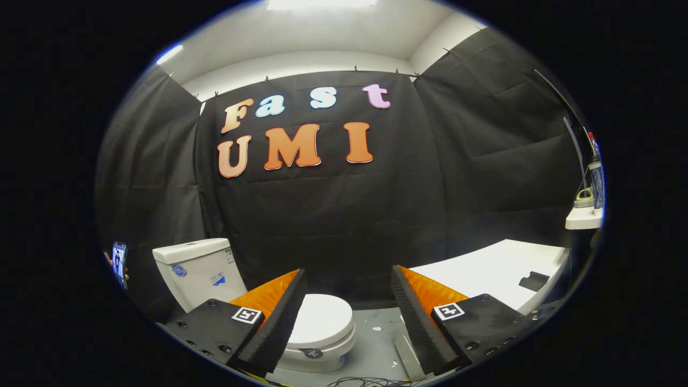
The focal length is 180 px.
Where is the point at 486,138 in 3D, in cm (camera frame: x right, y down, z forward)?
(89.5, -46.2, 81.1)

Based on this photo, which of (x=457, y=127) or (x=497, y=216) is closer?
(x=497, y=216)

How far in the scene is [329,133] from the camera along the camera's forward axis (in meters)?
1.08

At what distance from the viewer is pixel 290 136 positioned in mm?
1077

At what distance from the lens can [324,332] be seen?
352mm

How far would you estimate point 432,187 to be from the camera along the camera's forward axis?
1069mm

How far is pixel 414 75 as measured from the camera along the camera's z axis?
109.9cm

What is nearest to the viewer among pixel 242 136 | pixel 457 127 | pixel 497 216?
pixel 497 216

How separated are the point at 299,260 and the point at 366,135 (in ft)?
3.41

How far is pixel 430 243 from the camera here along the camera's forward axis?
3.504 feet

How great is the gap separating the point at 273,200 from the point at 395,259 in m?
0.90

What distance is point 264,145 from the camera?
1071 millimetres

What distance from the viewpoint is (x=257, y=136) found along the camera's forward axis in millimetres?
1075

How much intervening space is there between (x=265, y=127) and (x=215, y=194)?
69.5 centimetres

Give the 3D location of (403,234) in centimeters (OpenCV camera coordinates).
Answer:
(34.9, 24.7, 107.1)

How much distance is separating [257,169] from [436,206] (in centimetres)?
123.3

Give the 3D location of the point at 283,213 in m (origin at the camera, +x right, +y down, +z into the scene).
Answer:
(-0.414, 0.088, 1.063)

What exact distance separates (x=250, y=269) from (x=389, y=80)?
6.654 ft

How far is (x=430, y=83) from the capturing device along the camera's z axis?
1.00m

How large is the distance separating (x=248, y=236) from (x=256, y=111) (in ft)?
3.63

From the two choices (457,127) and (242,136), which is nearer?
(457,127)

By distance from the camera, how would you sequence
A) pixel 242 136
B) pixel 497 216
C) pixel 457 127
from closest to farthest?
pixel 497 216 → pixel 457 127 → pixel 242 136
